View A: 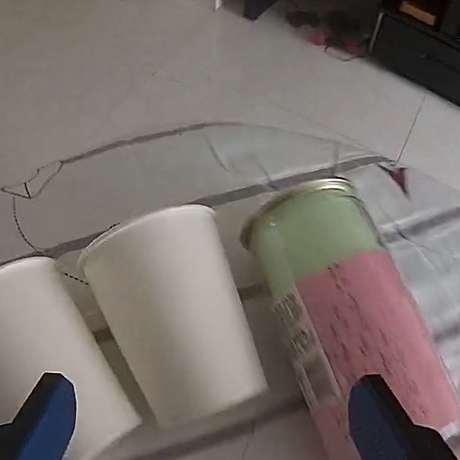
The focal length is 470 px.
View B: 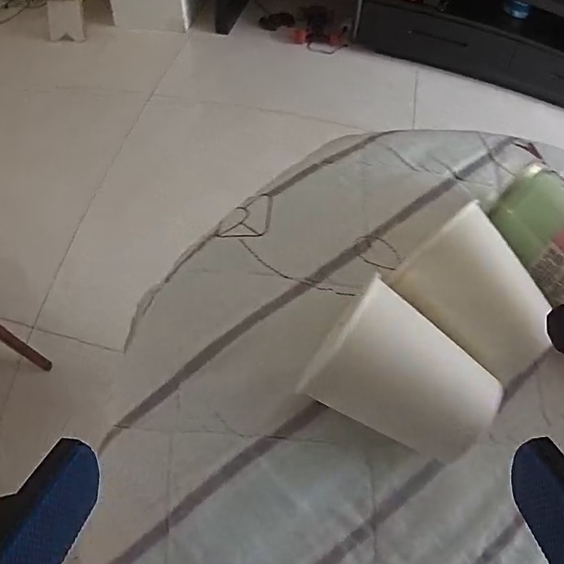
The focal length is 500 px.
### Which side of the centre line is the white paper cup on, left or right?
right

